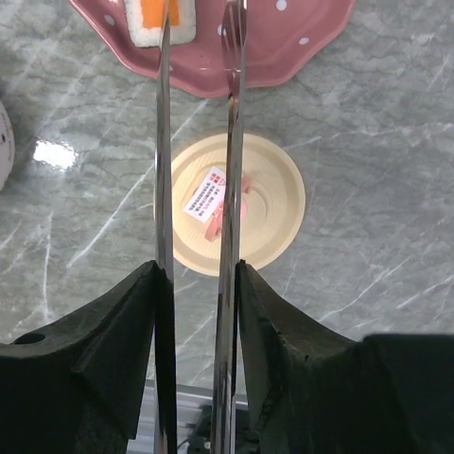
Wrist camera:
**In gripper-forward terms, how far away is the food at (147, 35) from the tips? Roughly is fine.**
about 146 mm

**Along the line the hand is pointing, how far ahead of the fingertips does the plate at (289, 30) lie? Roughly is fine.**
about 174 mm

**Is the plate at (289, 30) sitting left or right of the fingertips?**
right

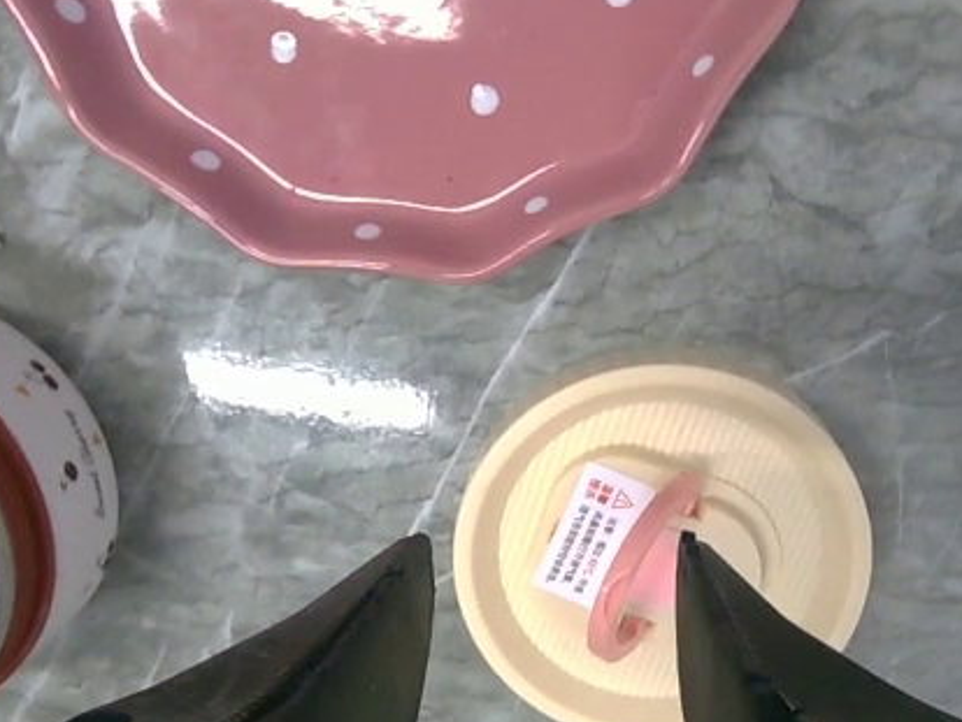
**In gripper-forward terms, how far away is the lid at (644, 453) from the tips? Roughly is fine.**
about 75 mm

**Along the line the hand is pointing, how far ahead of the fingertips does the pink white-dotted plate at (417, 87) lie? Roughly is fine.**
about 131 mm

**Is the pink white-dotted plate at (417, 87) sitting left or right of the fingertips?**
left

